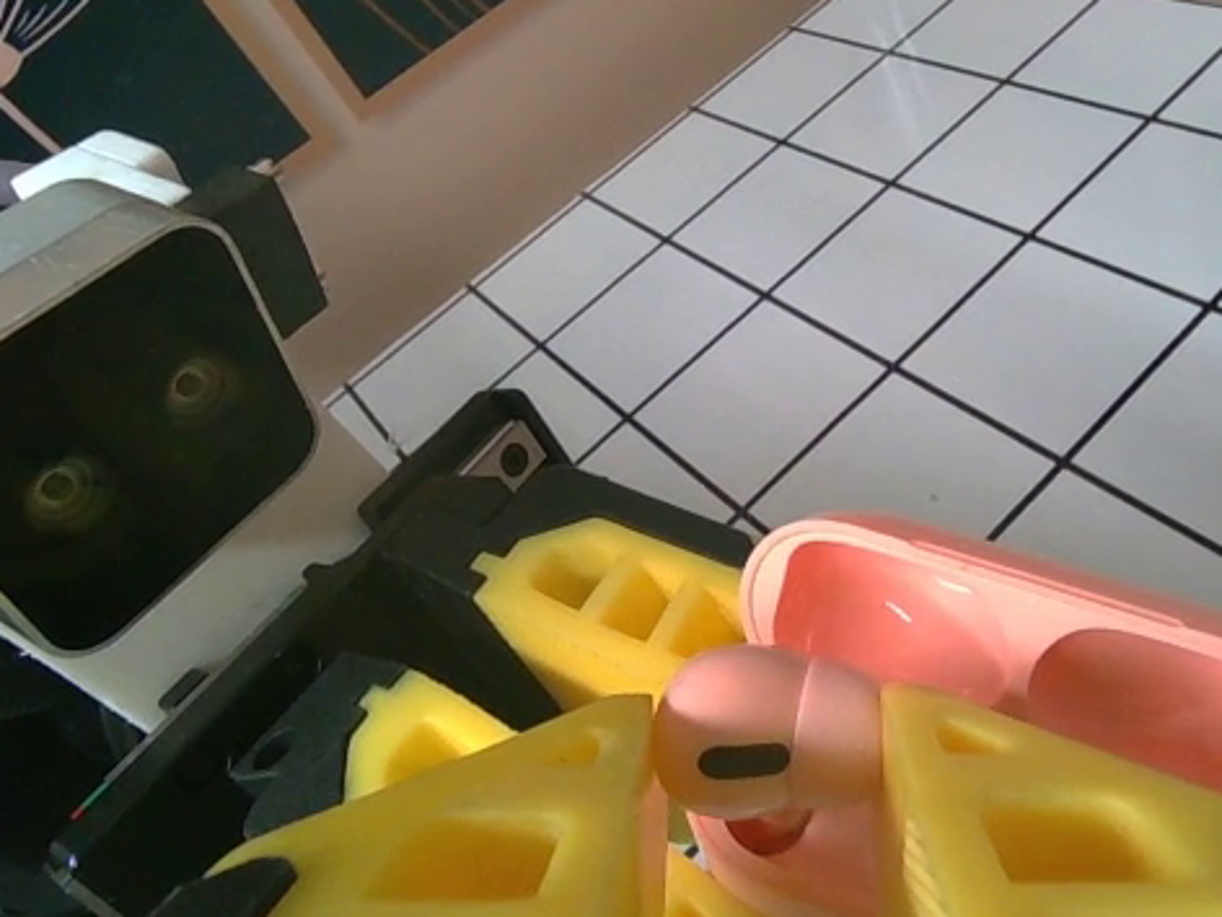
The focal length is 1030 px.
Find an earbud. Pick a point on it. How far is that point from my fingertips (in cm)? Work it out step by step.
Where the fingertips would meet: pixel (767, 748), depth ~ 9.3 cm
Earbud: pixel (765, 734), depth ~ 8.3 cm
Forward = object depth - fingertip depth = 8.3 - 9.3 = -1.0 cm
Right of the fingertips ~ 0.0 cm
Down from the fingertips ~ -0.5 cm
Straight-line distance = sqrt(forward**2 + right**2 + down**2) = sqrt((-1.0)**2 + 0.0**2 + (-0.5)**2) = 1.1 cm
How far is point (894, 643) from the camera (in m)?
0.106
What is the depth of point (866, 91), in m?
0.656
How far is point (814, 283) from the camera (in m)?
0.549
